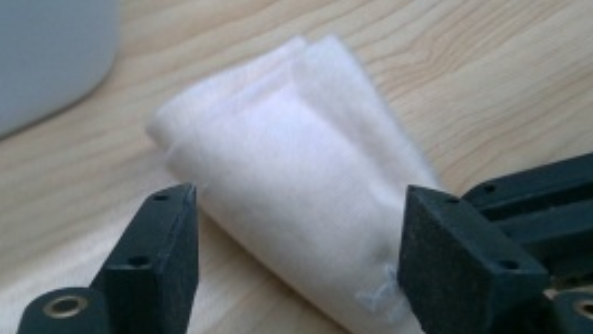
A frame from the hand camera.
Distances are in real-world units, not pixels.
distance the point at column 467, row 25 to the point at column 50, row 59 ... 171 mm
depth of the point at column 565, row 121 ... 195 mm
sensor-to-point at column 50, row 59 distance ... 131 mm
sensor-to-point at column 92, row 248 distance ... 127 mm
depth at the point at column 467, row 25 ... 221 mm
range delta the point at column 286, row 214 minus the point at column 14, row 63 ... -22 mm
